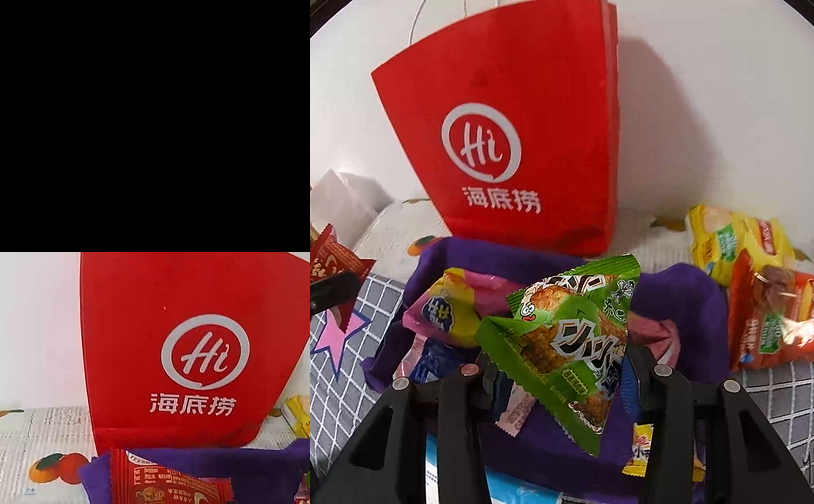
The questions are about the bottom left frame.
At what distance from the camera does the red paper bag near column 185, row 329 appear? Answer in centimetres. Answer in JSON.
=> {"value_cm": 20}
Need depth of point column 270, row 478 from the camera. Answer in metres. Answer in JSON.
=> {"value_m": 0.27}
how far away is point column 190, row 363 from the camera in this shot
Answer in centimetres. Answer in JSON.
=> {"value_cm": 23}
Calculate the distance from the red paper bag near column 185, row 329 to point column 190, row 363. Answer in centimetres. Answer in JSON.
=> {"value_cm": 4}
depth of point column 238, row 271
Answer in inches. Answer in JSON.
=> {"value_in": 7}
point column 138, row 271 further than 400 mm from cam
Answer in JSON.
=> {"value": false}
